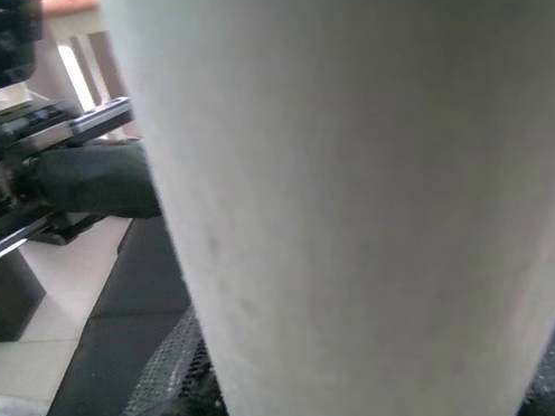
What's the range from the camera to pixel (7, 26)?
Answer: Roughly 7.4 in
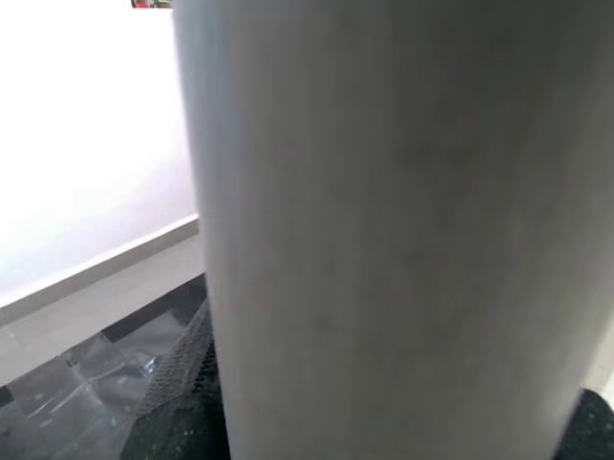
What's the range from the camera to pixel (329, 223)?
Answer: Roughly 1.9 in
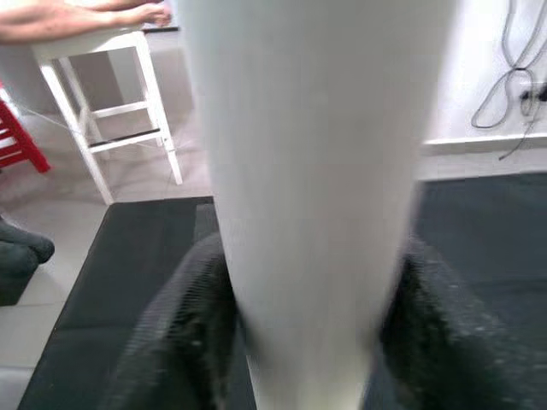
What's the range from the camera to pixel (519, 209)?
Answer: Roughly 14.2 in
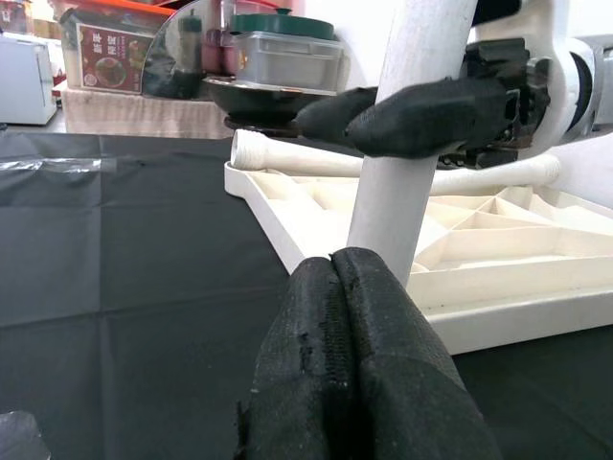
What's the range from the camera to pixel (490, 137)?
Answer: Roughly 7.0 in
